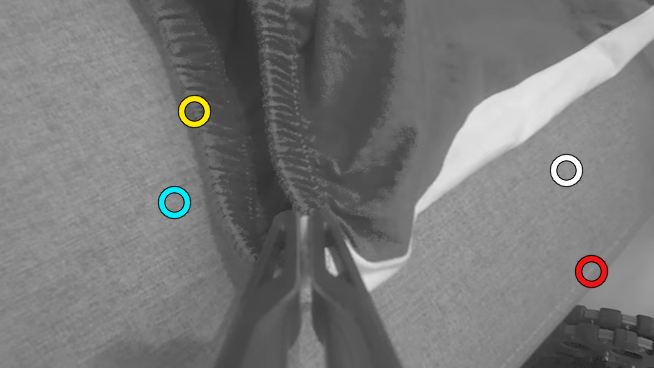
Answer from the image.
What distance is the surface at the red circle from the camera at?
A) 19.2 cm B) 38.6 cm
A)
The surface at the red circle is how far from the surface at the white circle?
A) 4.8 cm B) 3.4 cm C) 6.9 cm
A)
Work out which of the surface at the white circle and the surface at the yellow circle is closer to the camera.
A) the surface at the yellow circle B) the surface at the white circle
A)
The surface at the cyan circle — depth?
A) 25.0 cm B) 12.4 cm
B)
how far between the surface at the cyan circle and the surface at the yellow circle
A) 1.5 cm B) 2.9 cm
B)
